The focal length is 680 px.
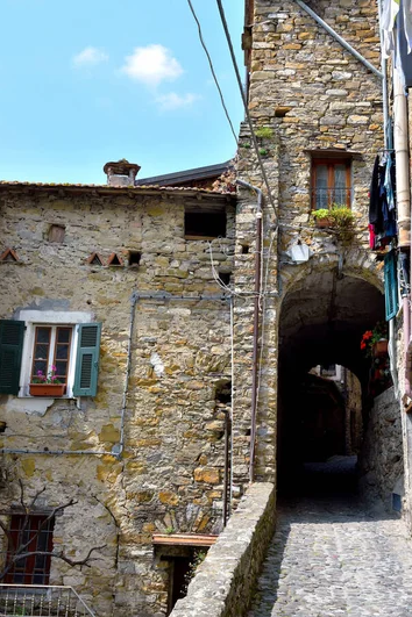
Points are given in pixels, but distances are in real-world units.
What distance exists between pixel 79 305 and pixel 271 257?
125 inches

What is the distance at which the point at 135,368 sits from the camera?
10.8 metres

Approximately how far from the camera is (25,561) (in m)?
10.4

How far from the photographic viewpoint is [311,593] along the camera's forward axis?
5.98 m

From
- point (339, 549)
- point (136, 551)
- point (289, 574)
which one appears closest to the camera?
point (289, 574)

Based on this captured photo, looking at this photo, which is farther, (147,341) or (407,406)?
(147,341)

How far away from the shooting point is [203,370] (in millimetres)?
10792

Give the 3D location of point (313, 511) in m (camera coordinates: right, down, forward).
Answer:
(1.69, 3.20, 10.81)

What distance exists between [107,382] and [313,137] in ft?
17.1

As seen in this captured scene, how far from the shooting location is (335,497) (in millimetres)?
13097

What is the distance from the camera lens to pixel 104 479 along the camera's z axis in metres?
10.4

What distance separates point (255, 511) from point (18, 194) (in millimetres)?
6769

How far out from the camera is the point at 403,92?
27.1 feet

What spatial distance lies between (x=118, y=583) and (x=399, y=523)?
414 centimetres

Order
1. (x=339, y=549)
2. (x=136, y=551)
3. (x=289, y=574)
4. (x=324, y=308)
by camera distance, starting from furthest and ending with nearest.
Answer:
(x=324, y=308)
(x=136, y=551)
(x=339, y=549)
(x=289, y=574)

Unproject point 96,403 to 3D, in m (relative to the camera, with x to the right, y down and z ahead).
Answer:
(-1.71, 1.48, 10.68)

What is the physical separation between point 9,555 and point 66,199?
18.6 ft

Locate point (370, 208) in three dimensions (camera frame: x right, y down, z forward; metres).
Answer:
(2.33, -1.42, 9.64)

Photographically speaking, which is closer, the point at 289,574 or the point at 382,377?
the point at 289,574

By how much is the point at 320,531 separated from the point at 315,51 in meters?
7.80

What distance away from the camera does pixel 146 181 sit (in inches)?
598

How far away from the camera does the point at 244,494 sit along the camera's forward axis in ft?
29.4

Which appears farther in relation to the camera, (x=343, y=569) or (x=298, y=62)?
(x=298, y=62)
